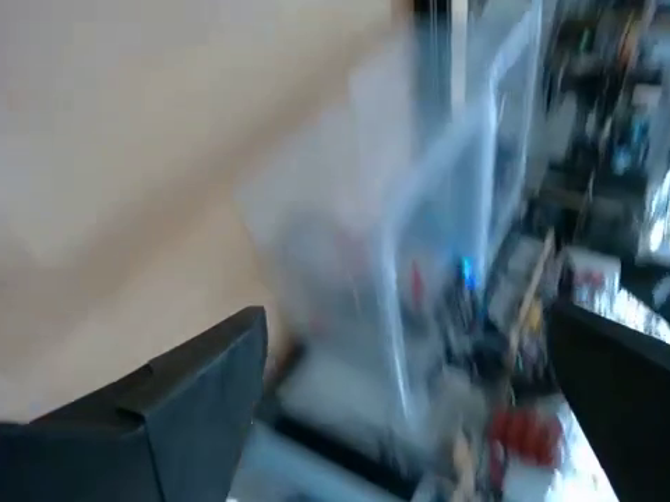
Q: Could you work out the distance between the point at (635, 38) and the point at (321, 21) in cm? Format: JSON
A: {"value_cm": 494.6}
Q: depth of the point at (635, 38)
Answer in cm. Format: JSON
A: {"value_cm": 404.6}
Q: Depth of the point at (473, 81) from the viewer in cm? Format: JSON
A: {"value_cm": 35.0}
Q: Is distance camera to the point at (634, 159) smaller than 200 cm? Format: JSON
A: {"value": false}
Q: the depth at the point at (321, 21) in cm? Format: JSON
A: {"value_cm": 38.8}
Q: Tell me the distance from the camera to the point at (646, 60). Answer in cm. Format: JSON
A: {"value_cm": 405.0}
